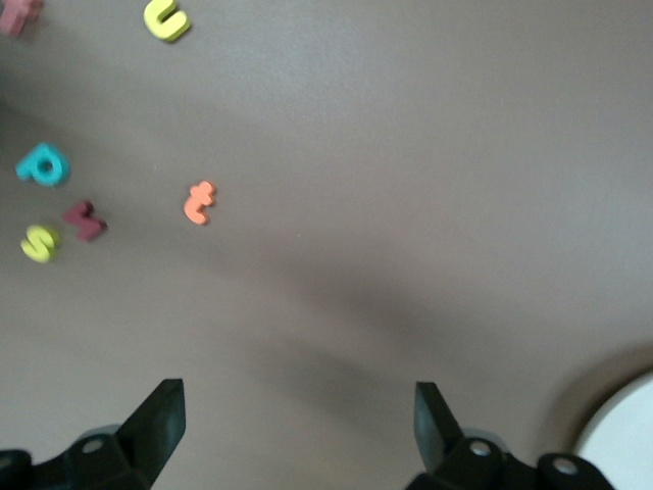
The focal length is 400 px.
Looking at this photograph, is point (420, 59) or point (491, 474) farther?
point (420, 59)

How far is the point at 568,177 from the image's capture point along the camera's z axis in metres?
0.283

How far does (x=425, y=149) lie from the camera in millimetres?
282

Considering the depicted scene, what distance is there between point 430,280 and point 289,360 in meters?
0.129

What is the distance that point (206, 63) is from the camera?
27.2 centimetres

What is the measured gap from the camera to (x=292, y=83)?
0.899ft

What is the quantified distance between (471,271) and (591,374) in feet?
0.439

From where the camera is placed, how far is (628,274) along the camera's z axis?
29.8 cm

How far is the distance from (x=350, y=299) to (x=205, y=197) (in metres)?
0.132

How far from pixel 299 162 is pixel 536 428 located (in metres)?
0.291

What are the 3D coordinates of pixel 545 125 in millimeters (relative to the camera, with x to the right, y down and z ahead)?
(152, -86, 276)

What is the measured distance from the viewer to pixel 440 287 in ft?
0.996

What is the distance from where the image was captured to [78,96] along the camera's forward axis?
279 millimetres

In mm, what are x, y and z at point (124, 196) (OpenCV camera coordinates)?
(-153, -37, 294)

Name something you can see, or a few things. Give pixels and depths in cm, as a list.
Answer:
- dark red letter (84, 219): 29.0 cm

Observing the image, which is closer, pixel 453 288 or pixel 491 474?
pixel 491 474

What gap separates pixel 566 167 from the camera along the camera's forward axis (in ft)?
0.925

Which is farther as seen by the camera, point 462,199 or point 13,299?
point 13,299
